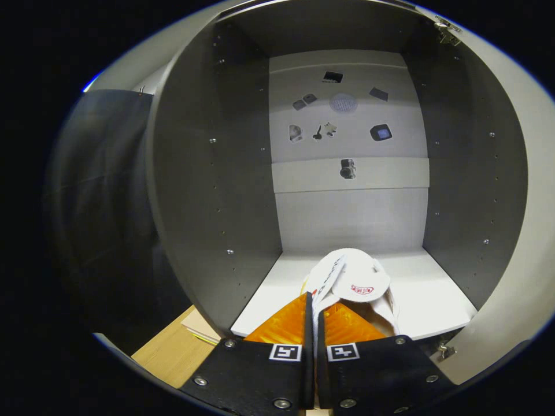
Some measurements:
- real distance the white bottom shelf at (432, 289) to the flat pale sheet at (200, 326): 56.6 centimeters
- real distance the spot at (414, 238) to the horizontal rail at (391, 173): 18.5 centimeters
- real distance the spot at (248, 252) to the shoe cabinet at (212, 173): 15.6 centimeters
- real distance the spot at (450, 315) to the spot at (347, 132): 43.9 centimeters
